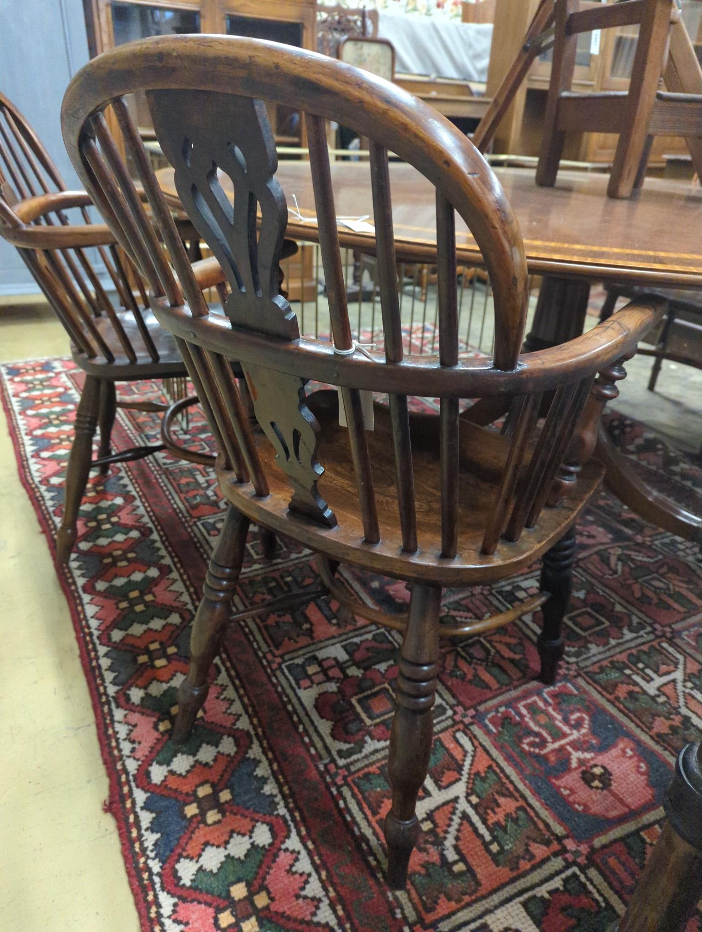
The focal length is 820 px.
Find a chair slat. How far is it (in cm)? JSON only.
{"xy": [340, 319], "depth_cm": 82.8}
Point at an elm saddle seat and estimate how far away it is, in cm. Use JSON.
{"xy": [427, 496], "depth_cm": 121.4}
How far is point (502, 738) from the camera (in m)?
1.422
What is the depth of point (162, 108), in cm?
79.0
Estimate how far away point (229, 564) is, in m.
1.284
